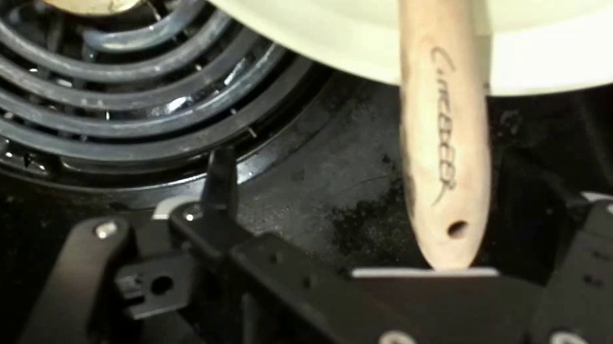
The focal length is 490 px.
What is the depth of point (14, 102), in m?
0.18
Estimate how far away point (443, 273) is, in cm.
9.8
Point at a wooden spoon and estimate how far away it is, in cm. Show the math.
Position in the image: (440, 112)
Endpoints: (401, 76), (485, 70)
Size in the image = sqrt((485 - 401)^2 + (76 - 70)^2) = 84 px
True size: about 2.2 cm
Distance from the camera = focal length * true size / size in the image = 490 * 2.2 / 84 = 12.8 cm
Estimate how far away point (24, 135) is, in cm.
19.3
